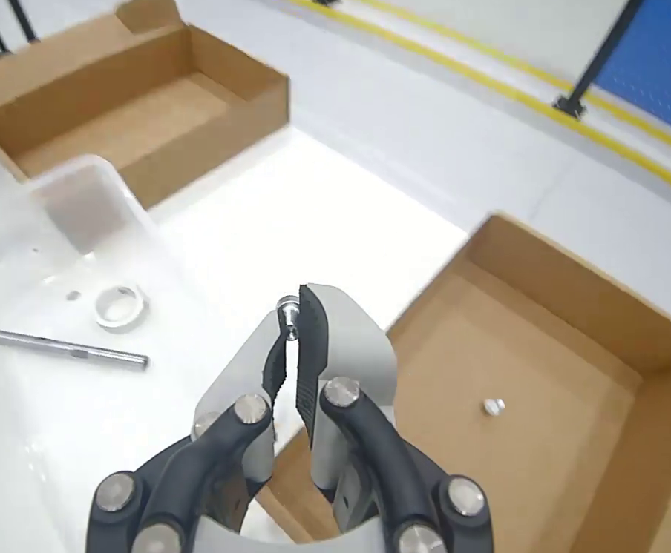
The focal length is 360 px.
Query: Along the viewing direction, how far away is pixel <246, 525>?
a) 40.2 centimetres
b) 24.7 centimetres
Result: b
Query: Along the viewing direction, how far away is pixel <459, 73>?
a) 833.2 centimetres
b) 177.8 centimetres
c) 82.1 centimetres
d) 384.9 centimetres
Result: b
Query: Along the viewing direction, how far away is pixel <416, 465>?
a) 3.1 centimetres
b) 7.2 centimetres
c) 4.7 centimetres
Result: b
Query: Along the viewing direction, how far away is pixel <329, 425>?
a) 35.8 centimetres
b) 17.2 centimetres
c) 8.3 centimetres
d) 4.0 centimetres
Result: c
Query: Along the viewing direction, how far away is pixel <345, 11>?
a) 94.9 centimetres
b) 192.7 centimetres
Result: b
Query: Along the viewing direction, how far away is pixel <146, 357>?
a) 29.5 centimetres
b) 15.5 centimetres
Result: a
